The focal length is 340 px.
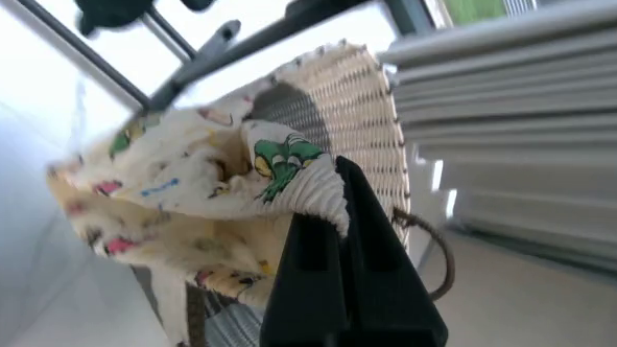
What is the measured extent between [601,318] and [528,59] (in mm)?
758

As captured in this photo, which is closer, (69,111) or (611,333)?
(69,111)

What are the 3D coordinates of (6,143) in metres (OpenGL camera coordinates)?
(-0.496, 0.049, -0.539)

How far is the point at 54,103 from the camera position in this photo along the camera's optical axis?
56.7cm

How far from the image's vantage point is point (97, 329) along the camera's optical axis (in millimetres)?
662

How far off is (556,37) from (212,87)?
742 millimetres

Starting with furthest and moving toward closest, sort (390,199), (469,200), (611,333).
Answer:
(469,200), (611,333), (390,199)

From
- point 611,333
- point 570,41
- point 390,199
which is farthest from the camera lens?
point 611,333

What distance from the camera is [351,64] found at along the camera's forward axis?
43.7 cm

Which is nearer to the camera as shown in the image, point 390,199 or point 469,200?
point 390,199

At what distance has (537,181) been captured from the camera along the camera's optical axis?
99.2 centimetres

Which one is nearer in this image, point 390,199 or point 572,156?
point 390,199

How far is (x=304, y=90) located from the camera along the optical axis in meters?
0.513

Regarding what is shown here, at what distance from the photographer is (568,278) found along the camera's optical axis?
102.9 cm

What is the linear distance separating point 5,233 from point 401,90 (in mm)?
948

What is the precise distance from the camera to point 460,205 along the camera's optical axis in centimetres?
124.9

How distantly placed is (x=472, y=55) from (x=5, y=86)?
939 mm

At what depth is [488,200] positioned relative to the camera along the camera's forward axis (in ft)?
3.778

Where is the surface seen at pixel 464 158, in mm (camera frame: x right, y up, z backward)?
(470, 46, -1026)

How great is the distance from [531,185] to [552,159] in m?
0.148

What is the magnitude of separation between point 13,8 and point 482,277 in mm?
1369

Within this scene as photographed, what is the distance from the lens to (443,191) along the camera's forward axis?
1.248 meters

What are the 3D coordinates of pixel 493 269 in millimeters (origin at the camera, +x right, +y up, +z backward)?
(625, -323, -1142)
